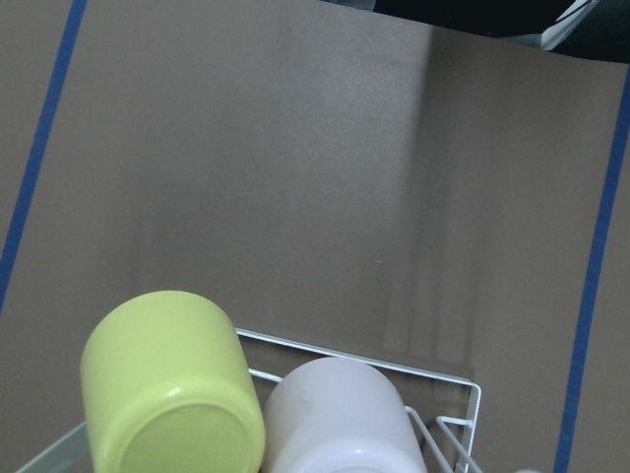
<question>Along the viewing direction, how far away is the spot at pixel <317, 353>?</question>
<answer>0.311m</answer>
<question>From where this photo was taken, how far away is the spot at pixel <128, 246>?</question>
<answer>0.314m</answer>
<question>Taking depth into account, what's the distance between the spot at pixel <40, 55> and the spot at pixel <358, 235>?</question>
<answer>0.259m</answer>
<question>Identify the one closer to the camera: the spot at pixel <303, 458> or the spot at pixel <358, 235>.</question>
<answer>The spot at pixel <303, 458></answer>
